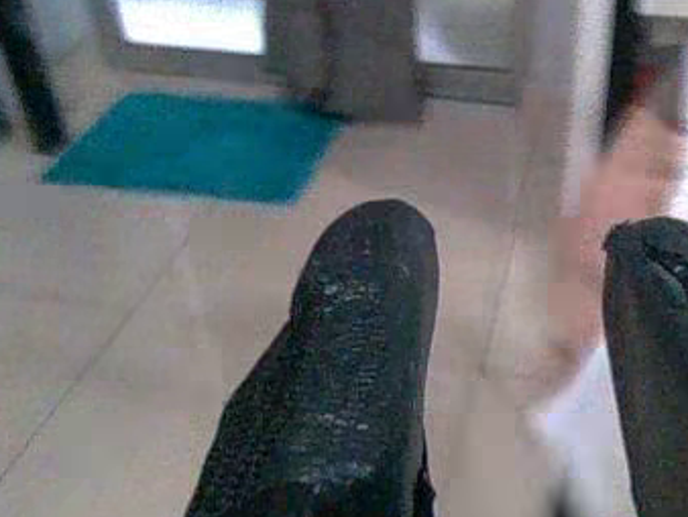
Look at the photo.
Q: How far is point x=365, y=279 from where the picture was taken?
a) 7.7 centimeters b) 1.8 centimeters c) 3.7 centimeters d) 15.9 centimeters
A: a)
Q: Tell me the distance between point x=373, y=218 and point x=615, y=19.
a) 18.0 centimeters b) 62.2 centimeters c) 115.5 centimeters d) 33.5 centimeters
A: b)
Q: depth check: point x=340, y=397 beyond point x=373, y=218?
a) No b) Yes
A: a)
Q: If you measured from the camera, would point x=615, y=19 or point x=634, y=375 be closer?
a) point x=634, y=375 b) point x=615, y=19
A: a)
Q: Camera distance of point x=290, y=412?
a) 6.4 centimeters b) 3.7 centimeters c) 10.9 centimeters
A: a)
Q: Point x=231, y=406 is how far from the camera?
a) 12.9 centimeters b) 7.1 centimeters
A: b)
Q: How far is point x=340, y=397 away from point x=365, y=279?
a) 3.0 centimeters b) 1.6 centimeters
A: b)
